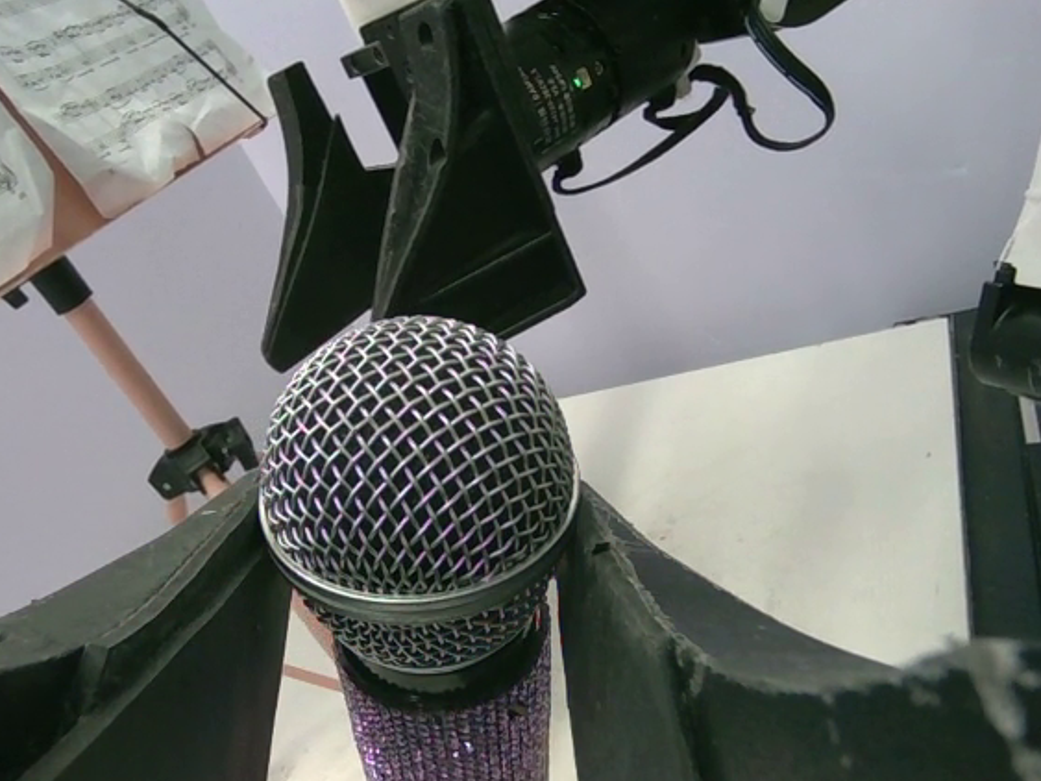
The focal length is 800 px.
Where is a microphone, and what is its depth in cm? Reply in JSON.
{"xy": [416, 498], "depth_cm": 10.2}
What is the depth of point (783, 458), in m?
0.677
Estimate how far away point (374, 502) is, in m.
0.103
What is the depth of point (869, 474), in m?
0.613
